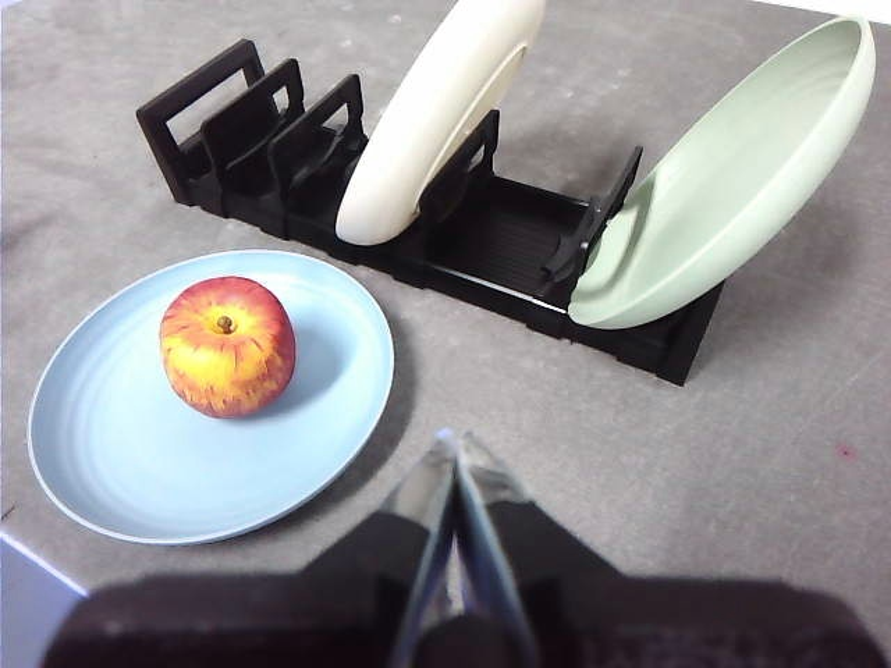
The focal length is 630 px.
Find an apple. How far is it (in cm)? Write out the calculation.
Position in the image: (227, 333)
Edge pixels: (217, 277), (238, 414)
Span in pixels = sqrt((238 - 217)^2 + (414 - 277)^2) = 139 px
Actual span ≈ 7.5 cm
Depth = focal length * actual span / span in pixels = 630 * 7.5 / 139 = 34.0 cm
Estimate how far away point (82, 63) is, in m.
0.643
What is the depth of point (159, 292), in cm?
40.5
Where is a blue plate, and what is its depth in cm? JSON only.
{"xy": [141, 466], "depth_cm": 33.8}
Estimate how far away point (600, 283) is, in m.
0.405
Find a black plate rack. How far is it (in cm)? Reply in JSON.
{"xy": [496, 242], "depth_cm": 44.9}
